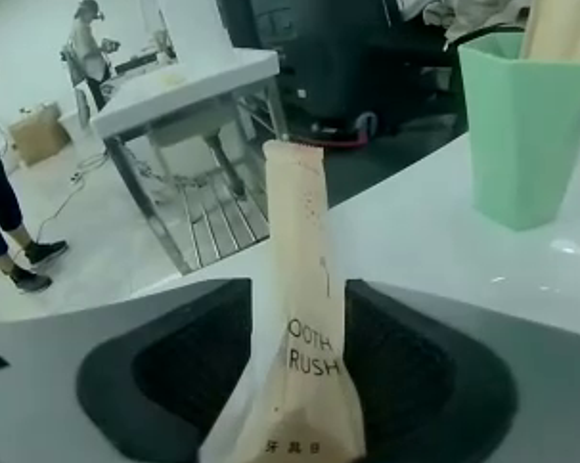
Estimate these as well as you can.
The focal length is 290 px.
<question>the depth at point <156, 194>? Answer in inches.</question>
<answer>73.5</answer>
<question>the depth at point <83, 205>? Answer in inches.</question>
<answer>87.4</answer>
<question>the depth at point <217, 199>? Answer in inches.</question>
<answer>71.6</answer>
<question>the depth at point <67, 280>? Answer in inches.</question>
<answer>62.4</answer>
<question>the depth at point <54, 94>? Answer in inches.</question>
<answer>141.8</answer>
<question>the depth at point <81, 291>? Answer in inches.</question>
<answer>59.3</answer>
